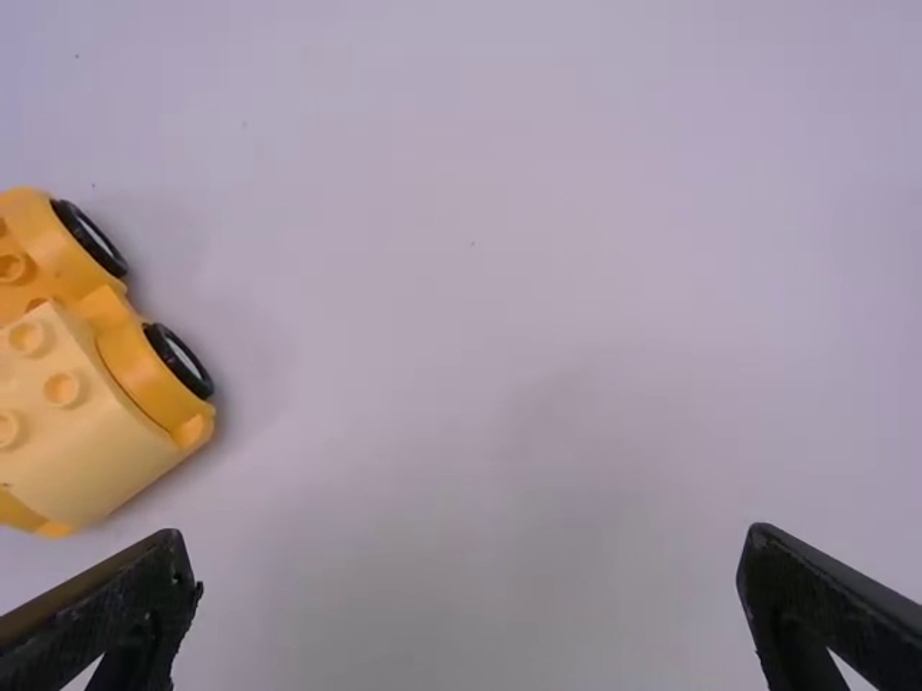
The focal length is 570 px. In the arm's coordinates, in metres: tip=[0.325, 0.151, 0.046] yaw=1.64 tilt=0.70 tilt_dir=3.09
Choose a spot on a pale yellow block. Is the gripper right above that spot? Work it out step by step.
Pale yellow block: pixel (81, 449)
Going straight down, the gripper lands at: (440, 527)
Error right in the picture ~ -0.092 m
Error up in the picture ~ 0.021 m
Picture right, in the arm's axes = (cos(yaw), sin(yaw)) = (cos(1.64), sin(1.64)) = (-0.069, 0.998)
Picture up, in the arm's axes = (-sin(yaw), cos(yaw)) = (-0.998, -0.069)
Move = error right * picture right + error up * picture up = -0.092 * (-0.069, 0.998) + 0.021 * (-0.998, -0.069) = (-0.015, -0.093) m
Target = tip + move = (0.325, 0.151) + (-0.015, -0.093) = (0.310, 0.058) m
Length of the move = sqrt((-0.015)**2 + (-0.093)**2) = 0.094 m
Lined up (within 0.02 m)? 0.094 >= 0.02, so no
